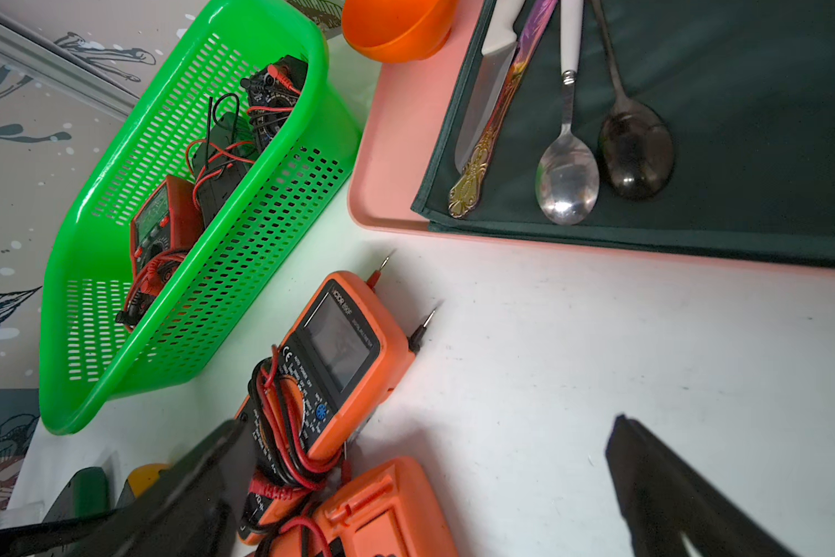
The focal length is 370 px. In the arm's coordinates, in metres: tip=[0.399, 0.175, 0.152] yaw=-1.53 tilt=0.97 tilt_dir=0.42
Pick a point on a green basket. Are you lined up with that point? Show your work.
Green basket: at (76, 327)
Going straight down, the gripper lands at: (550, 418)
Error right in the picture ~ -0.440 m
Error up in the picture ~ 0.070 m
Picture right, in the arm's axes = (cos(yaw), sin(yaw)) = (cos(-1.53), sin(-1.53)) = (0.041, -0.999)
Picture up, in the arm's axes = (-sin(yaw), cos(yaw)) = (0.999, 0.041)
Move = error right * picture right + error up * picture up = -0.440 * (0.041, -0.999) + 0.070 * (0.999, 0.041) = (0.052, 0.442) m
Goal = tip + move = (0.399, 0.175) + (0.052, 0.442) = (0.451, 0.617) m
Length of the move = sqrt(0.052**2 + 0.442**2) = 0.445 m
Lined up (within 0.02 m)? 0.445 >= 0.02, so no
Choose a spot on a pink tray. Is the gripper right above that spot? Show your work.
Pink tray: at (415, 87)
Going straight down, the gripper lands at: (550, 418)
Error right in the picture ~ -0.084 m
Error up in the picture ~ 0.249 m
Picture right, in the arm's axes = (cos(yaw), sin(yaw)) = (cos(-1.53), sin(-1.53)) = (0.041, -0.999)
Picture up, in the arm's axes = (-sin(yaw), cos(yaw)) = (0.999, 0.041)
Move = error right * picture right + error up * picture up = -0.084 * (0.041, -0.999) + 0.249 * (0.999, 0.041) = (0.245, 0.094) m
Goal = tip + move = (0.399, 0.175) + (0.245, 0.094) = (0.644, 0.269) m
Length of the move = sqrt(0.245**2 + 0.094**2) = 0.262 m
Lined up (within 0.02 m)? 0.262 >= 0.02, so no
